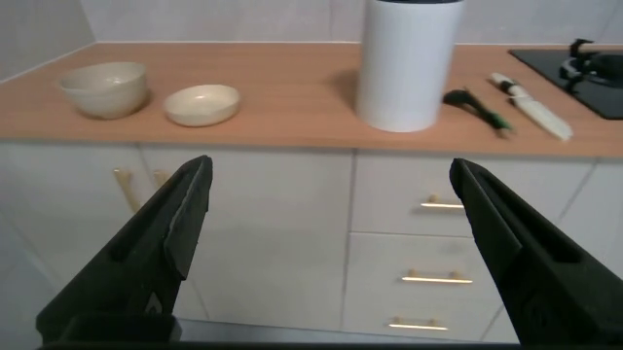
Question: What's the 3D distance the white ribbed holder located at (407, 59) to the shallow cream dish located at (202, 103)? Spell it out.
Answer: fourteen inches

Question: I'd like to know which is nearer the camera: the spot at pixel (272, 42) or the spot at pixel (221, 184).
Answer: the spot at pixel (221, 184)

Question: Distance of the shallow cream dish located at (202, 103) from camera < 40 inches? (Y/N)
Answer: Y

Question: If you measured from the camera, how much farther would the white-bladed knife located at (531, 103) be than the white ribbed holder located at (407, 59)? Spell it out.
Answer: five inches

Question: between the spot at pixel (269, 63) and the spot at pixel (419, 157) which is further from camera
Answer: the spot at pixel (269, 63)

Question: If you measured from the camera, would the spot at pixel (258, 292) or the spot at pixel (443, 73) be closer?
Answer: the spot at pixel (443, 73)

